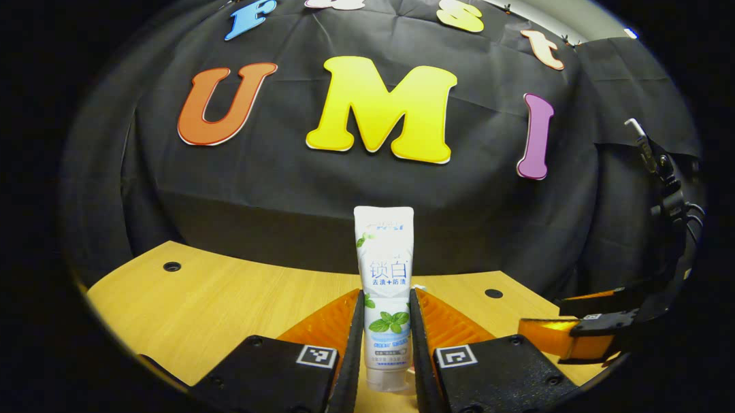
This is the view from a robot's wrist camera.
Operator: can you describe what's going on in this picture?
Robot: a gripper with black and orange fingers is holding a white tube upright over a light wooden table. behind it hangs a black cloth with big colorful letters on it, and another orange-tipped gripper on a dark arm is visible at the right.
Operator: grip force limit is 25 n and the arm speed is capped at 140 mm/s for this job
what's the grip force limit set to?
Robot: the grip force limit is 25 n.
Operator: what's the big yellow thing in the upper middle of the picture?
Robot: it's a large yellow letter m on the black backdrop.
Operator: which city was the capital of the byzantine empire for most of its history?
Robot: it was constantinople, which is now istanbul.
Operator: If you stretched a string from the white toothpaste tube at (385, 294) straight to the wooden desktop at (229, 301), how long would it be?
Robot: 361 millimetres
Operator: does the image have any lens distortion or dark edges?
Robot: yes, it has a wide fisheye look with the corners fading to black.
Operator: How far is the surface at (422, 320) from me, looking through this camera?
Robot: 100 millimetres
